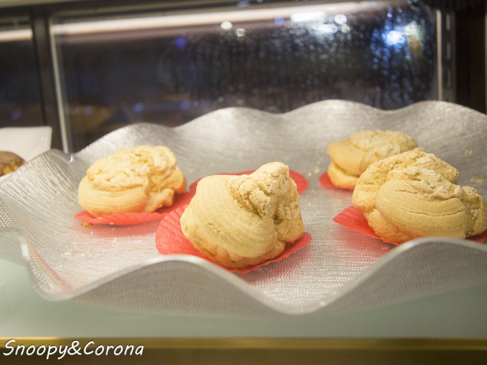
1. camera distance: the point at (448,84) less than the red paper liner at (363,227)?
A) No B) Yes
A
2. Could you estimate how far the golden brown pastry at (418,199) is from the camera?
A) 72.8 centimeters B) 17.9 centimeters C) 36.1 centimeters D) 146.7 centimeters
C
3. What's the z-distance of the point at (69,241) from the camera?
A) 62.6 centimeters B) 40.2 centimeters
B
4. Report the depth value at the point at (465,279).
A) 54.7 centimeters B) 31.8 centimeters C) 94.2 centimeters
B
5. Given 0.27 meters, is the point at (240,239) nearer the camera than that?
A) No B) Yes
A
